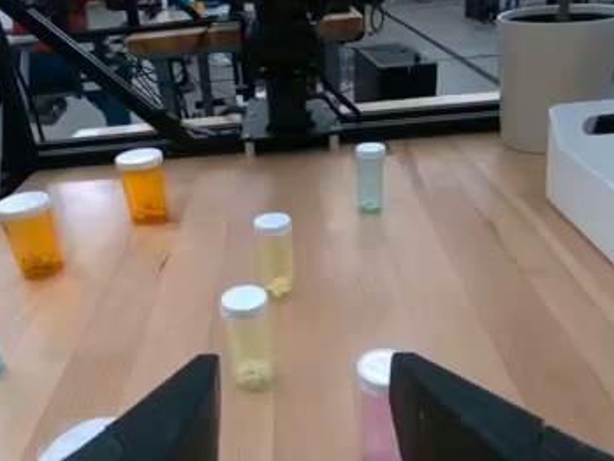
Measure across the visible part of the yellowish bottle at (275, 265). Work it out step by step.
Actual size ≈ 6.5 cm
Edge pixels: (272, 213), (278, 297)
Apparent size = √((278 - 272)² + (297 - 213)²) = 84 px
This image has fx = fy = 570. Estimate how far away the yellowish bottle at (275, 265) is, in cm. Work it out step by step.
Distance from the camera = focal length × actual size / apparent size = 570 × 6.5 / 84 = 44.1 cm
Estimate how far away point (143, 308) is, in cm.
43.9
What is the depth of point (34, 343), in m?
0.411
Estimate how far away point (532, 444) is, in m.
0.070
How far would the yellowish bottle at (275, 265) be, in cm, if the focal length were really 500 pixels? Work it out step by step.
Distance from the camera = focal length × actual size / apparent size = 500 × 6.5 / 84 = 38.7 cm
